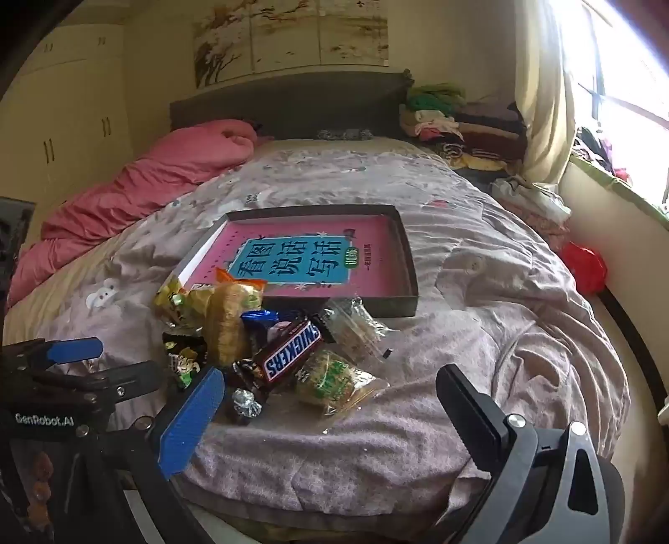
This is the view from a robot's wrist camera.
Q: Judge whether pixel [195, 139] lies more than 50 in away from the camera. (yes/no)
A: No
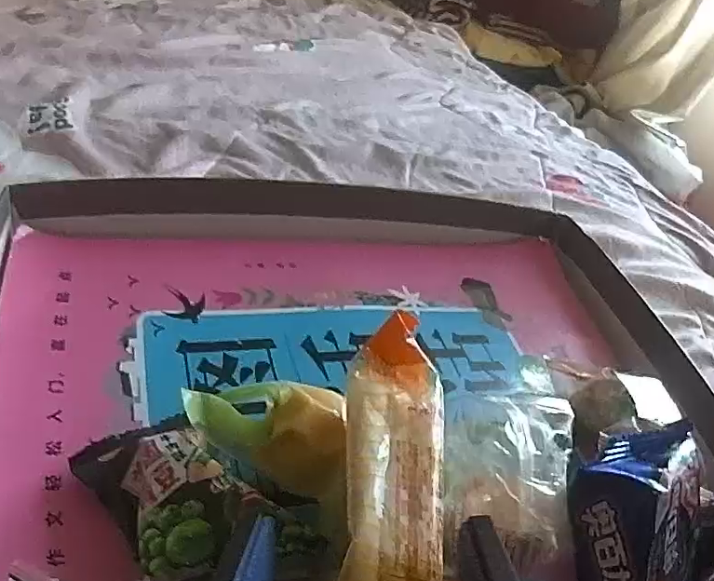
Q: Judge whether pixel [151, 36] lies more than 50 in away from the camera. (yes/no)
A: No
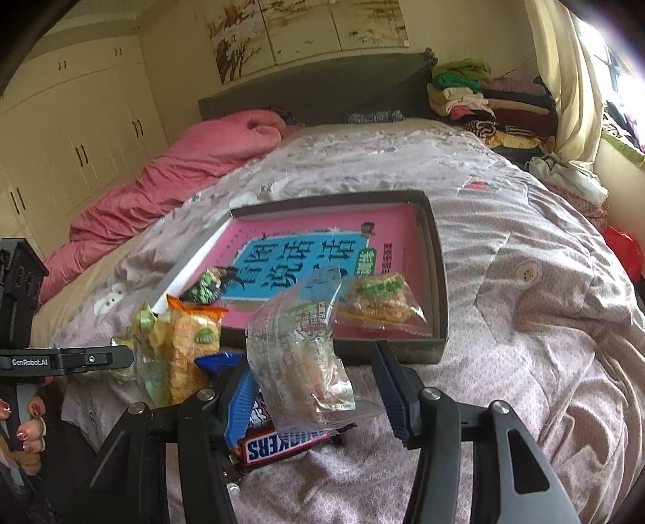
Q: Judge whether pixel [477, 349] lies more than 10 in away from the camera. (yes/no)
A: No
